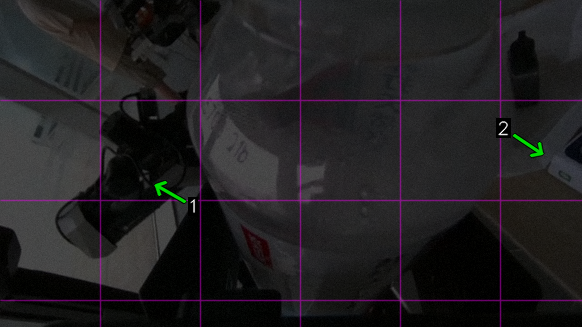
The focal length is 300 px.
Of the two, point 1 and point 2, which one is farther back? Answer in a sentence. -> Point 1 is farther.
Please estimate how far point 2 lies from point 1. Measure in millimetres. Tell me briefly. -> approx 629 millimeters
